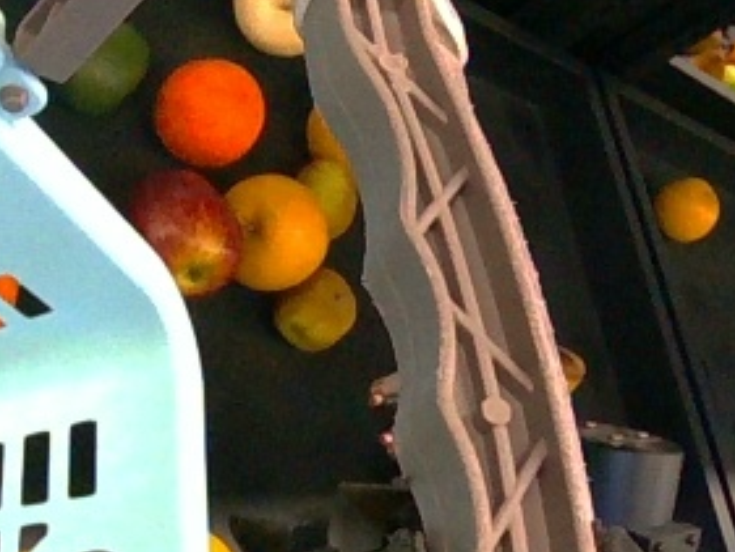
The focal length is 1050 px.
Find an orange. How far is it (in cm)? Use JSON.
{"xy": [210, 105], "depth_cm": 71.8}
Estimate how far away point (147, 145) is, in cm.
73.3
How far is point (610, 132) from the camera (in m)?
1.140
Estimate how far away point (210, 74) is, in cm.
72.7
